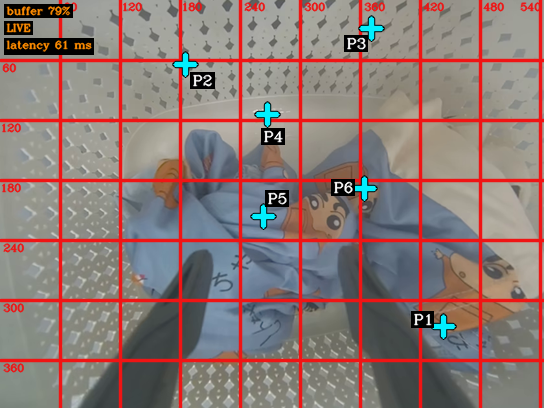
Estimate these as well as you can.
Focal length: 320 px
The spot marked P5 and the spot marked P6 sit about 72 mm from each other.
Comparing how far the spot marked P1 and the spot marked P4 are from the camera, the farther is the spot marked P4.
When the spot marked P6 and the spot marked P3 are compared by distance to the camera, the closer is the spot marked P3.
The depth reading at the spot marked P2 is 167 mm.
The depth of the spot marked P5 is 149 mm.
